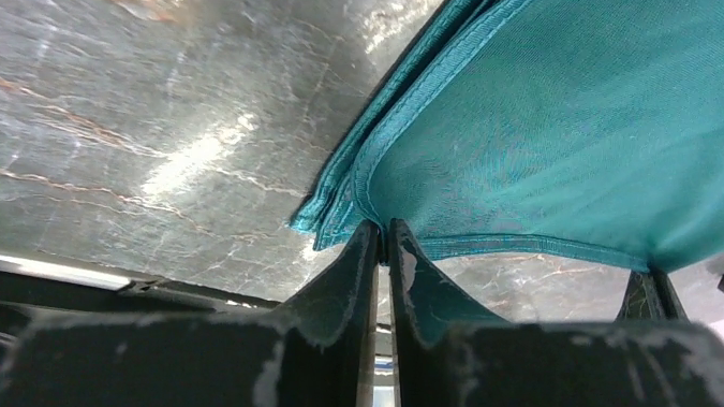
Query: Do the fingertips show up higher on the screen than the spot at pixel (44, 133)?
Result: No
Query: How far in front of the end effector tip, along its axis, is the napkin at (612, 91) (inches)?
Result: Around 1.1 inches
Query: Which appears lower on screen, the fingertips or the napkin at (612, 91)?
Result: The fingertips
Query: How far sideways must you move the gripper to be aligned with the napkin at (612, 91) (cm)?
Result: 7.2 centimeters right
